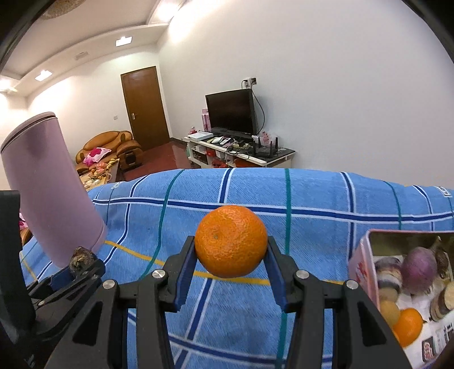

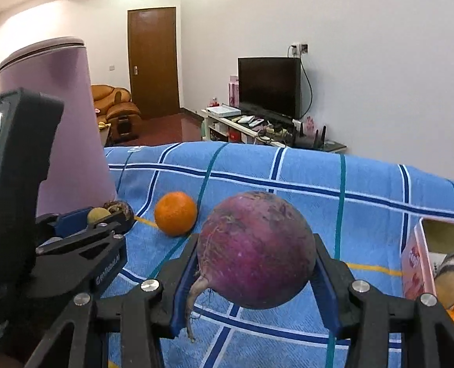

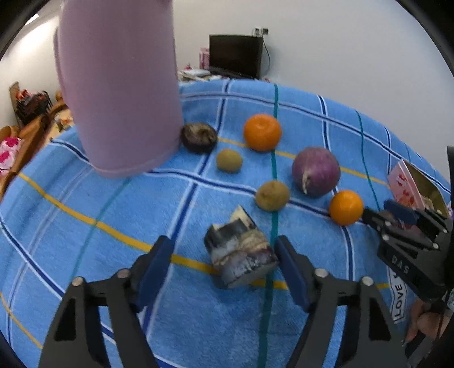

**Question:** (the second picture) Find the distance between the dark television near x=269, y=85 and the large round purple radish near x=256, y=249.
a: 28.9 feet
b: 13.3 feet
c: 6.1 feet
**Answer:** c

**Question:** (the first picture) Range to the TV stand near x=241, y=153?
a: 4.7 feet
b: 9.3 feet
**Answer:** a

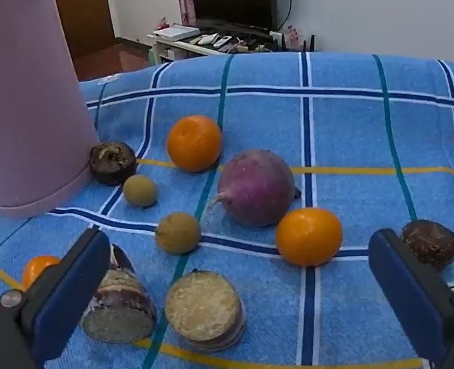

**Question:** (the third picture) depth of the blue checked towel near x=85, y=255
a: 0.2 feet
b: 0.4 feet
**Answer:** b

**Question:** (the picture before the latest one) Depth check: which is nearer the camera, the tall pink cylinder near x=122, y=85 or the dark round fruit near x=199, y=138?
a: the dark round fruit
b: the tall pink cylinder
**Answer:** b

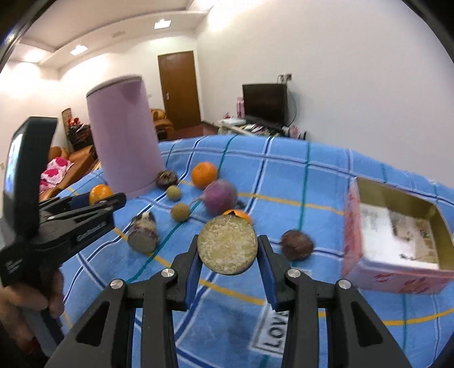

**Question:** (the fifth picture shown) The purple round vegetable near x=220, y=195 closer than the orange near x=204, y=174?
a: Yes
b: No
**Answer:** a

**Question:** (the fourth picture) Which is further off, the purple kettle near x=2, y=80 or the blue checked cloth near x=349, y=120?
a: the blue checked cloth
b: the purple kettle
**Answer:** a

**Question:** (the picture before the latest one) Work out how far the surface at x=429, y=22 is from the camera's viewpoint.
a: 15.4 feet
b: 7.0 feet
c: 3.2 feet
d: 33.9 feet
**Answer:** c

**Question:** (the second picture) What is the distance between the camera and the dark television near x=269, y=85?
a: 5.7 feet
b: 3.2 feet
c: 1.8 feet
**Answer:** a

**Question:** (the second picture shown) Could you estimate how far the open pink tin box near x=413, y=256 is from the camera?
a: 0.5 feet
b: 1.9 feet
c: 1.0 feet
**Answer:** a

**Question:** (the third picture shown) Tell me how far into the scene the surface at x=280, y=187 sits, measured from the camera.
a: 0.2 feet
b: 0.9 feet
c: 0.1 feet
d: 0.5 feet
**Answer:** d

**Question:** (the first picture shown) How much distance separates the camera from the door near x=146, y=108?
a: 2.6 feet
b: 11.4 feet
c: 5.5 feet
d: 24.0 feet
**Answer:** b

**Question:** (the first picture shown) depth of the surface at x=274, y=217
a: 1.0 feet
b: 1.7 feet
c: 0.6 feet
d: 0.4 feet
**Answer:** c

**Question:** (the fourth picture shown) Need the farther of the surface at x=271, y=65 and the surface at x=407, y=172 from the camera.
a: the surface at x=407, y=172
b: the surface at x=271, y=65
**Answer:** b

